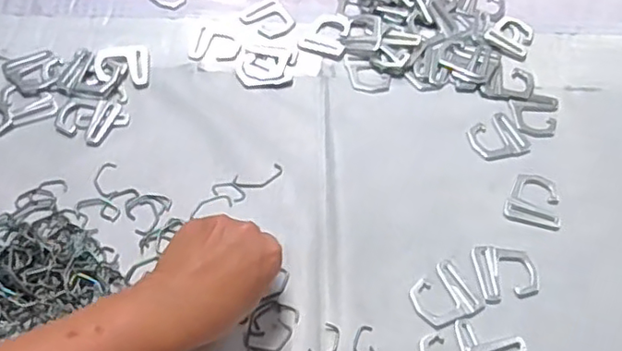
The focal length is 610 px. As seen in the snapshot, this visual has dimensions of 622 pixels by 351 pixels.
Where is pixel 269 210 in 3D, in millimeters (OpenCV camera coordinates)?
(-35, 30, 523)

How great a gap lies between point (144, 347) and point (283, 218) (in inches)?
7.60

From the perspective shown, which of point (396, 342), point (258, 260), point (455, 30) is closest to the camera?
point (258, 260)

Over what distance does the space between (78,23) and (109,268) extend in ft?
0.93

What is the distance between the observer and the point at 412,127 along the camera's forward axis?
0.58m

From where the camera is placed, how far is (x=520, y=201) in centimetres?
53.8

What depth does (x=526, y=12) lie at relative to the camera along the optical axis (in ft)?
2.20

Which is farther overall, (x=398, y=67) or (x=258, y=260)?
(x=398, y=67)

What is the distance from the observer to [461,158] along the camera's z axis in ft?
1.83

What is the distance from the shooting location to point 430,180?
0.54 m

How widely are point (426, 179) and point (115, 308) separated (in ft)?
0.97

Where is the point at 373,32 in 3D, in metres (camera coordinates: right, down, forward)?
(0.065, -0.148, 0.630)

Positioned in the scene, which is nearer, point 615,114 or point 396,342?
point 396,342

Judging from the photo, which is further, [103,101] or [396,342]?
[103,101]

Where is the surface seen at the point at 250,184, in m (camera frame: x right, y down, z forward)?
(-0.053, 0.008, 0.533)

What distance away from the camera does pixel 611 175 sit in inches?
21.94

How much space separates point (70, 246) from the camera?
0.49 metres

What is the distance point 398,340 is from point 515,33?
36.6 cm

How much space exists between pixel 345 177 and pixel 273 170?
0.06 m

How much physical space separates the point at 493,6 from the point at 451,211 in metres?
0.27

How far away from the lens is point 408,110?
586mm

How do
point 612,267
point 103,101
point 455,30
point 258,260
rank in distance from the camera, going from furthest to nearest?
1. point 455,30
2. point 103,101
3. point 612,267
4. point 258,260

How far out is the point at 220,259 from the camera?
15.57 inches
